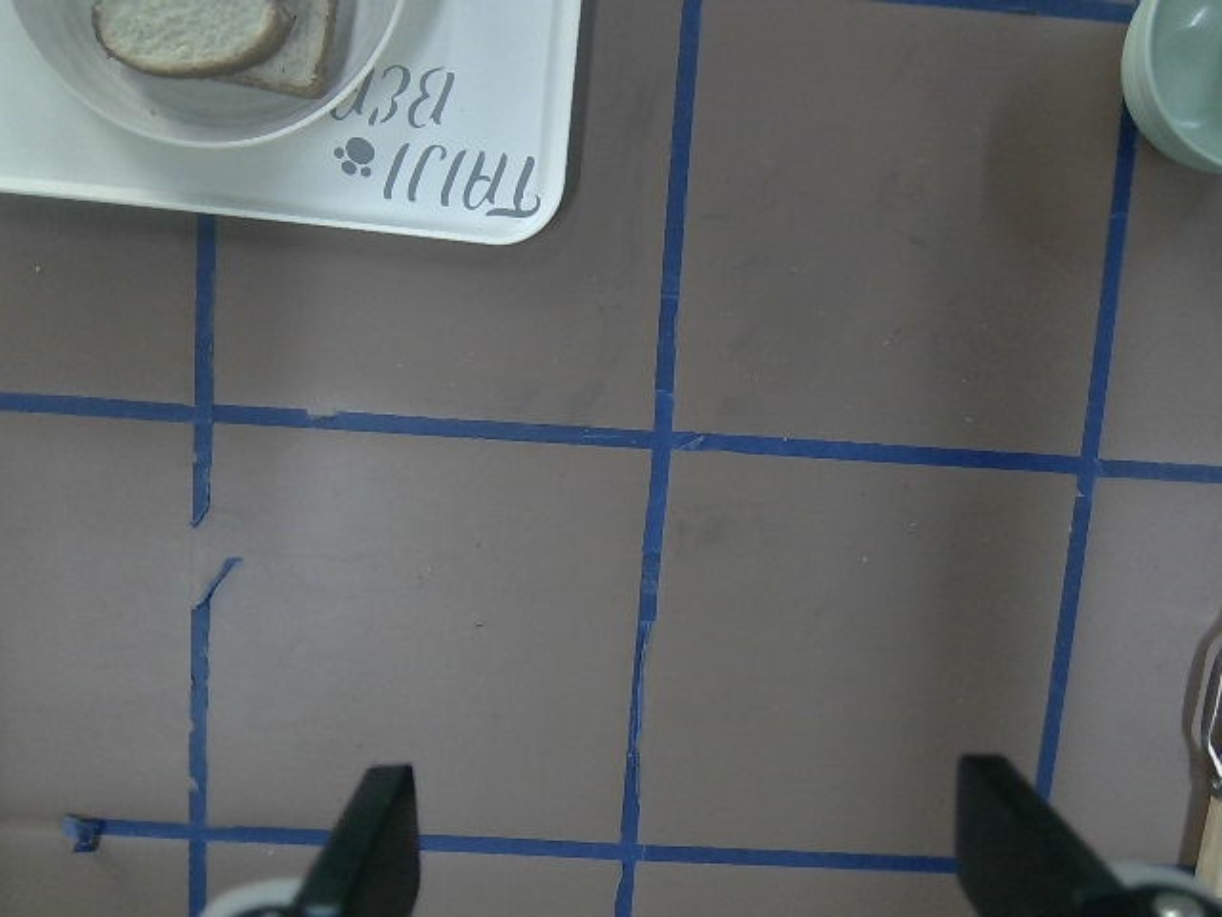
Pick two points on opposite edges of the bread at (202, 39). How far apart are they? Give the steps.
Actual size ≈ 8.9 cm
Opposite edges: (98, 39), (285, 39)
Apparent size = 285 - 98 = 187 px
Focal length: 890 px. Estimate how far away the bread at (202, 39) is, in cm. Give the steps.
Distance from the camera = focal length * actual size / apparent size = 890 * 8.9 / 187 = 42.4 cm
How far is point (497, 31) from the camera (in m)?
0.45
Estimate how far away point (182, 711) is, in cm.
48.7
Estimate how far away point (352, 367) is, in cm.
47.0
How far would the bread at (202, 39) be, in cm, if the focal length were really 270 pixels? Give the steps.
Distance from the camera = focal length * actual size / apparent size = 270 * 8.9 / 187 = 12.9 cm
